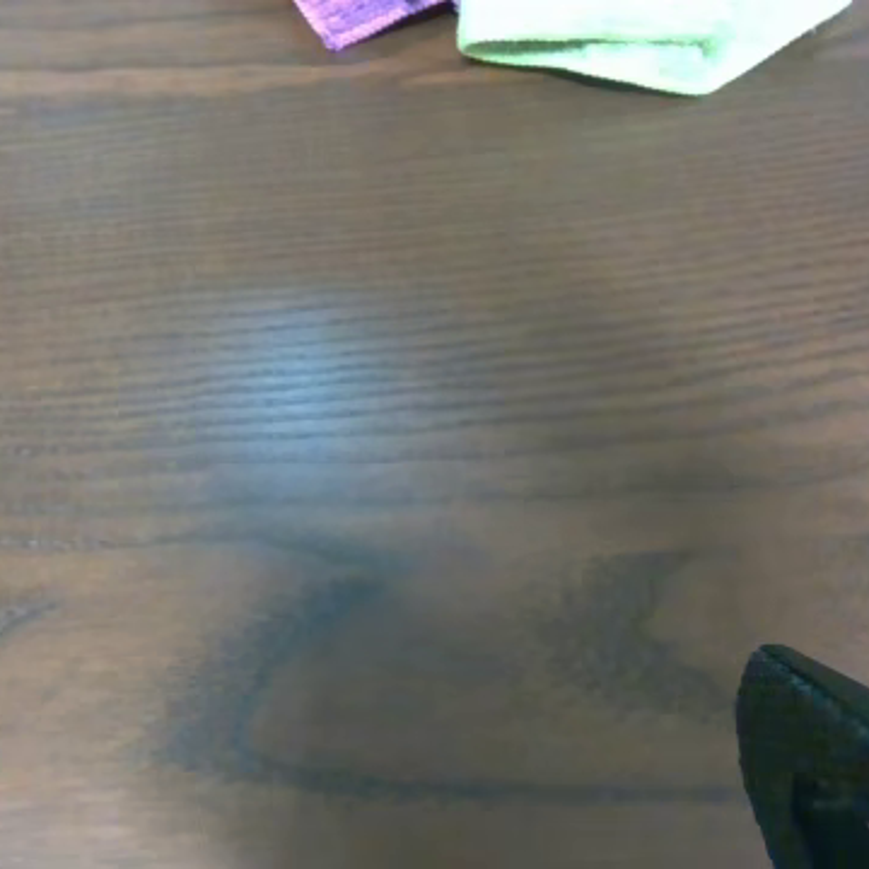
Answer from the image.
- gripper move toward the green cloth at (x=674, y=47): Right by 11.4 centimetres, then up by 8.1 centimetres, then forward by 23.1 centimetres.
